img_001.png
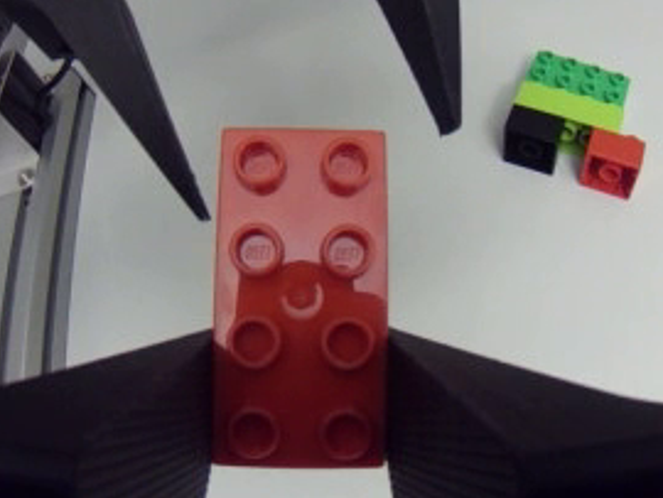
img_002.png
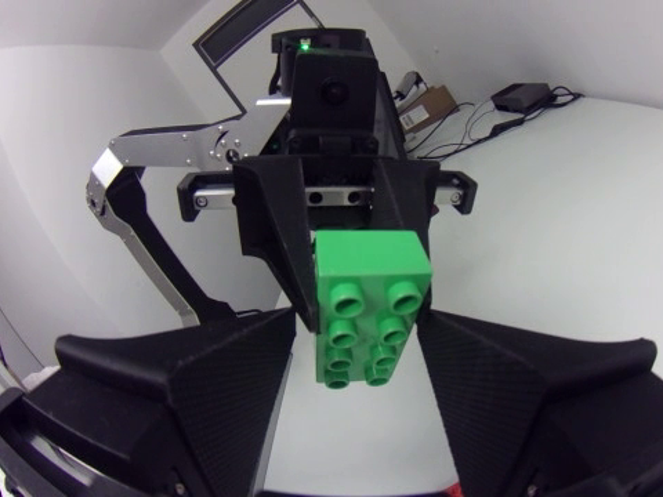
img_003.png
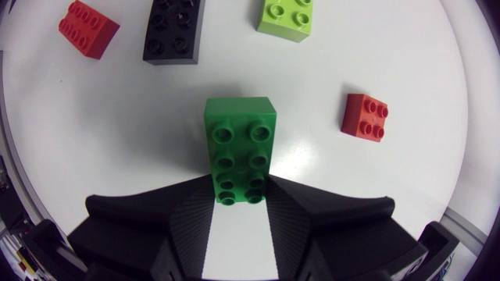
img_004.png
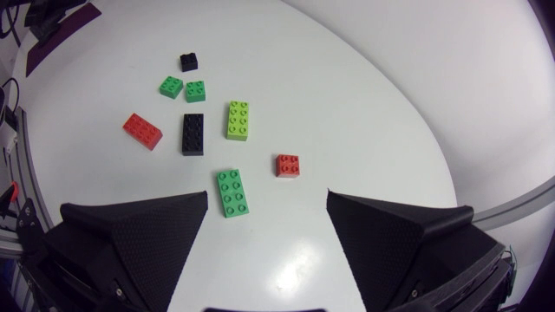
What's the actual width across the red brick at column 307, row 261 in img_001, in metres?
0.030 m
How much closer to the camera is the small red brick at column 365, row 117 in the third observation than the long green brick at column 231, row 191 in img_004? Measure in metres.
0.150 m
